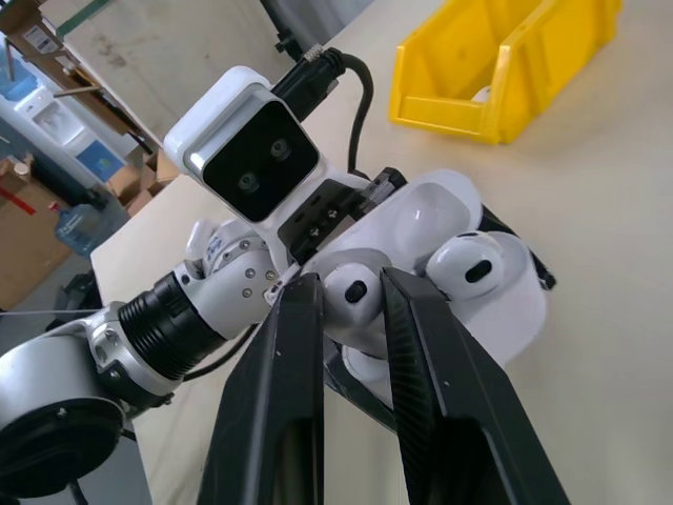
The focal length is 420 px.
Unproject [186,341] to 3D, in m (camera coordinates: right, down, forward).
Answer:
(-0.087, 0.055, 0.253)

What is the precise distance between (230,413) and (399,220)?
9.1 centimetres

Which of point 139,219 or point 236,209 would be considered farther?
point 139,219

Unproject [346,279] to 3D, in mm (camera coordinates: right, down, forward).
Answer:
(4, 7, 101)

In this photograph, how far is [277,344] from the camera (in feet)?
0.223

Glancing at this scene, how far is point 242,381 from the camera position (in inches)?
2.57

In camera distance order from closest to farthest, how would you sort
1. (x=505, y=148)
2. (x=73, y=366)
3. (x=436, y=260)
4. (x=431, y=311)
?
(x=431, y=311) < (x=436, y=260) < (x=73, y=366) < (x=505, y=148)

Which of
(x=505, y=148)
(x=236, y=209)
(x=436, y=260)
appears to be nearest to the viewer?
(x=436, y=260)

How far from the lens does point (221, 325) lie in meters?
0.253

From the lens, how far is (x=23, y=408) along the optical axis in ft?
0.704

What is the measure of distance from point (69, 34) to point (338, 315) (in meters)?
0.825

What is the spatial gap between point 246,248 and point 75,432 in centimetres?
13.7

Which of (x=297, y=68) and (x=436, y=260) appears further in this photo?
(x=297, y=68)

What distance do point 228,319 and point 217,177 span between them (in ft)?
0.384

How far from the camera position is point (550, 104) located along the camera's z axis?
0.353 meters

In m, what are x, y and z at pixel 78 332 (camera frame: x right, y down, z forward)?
(-0.160, 0.052, 0.263)

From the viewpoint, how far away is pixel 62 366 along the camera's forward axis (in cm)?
23.7

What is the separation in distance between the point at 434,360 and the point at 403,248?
0.069 meters

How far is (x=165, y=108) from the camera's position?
2.638 feet

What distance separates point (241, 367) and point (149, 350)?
20.8cm

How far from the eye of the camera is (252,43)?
85.1 centimetres

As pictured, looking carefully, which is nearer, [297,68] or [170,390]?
[297,68]

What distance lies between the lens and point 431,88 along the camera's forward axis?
406 millimetres
